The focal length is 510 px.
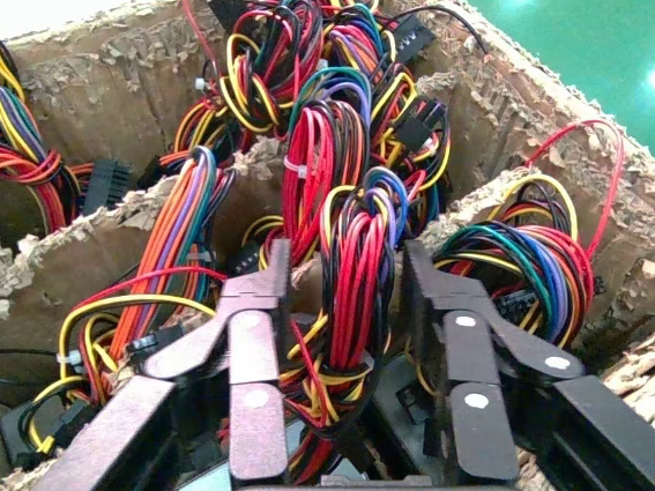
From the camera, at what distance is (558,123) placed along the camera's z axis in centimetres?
20.9

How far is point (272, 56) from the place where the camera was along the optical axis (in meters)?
0.231

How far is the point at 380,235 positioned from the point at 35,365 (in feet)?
0.609

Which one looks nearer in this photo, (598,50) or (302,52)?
(302,52)

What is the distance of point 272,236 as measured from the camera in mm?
237

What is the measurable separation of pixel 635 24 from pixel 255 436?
6.588ft

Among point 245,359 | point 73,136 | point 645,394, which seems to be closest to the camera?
point 245,359

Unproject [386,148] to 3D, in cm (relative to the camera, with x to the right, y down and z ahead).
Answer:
(2.4, -4.0, 20.6)

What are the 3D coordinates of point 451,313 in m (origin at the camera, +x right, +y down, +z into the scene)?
(0.026, 0.015, 0.109)

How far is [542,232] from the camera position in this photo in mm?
182

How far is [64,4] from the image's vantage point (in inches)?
27.82

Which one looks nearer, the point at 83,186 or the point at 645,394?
the point at 645,394

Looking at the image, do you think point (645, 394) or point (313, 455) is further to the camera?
point (313, 455)

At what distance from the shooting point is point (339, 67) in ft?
0.650

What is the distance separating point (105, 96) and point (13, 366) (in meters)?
0.141

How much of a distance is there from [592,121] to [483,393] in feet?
0.498

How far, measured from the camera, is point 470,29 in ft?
0.766

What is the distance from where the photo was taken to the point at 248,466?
2.83 inches

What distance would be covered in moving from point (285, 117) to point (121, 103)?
3.84 inches

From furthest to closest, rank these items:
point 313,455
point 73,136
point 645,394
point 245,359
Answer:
point 73,136
point 313,455
point 645,394
point 245,359

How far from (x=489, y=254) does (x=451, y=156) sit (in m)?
0.093

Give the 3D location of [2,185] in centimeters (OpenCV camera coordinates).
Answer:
(-16.8, -3.1, 25.5)

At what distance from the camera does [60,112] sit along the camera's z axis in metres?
0.252
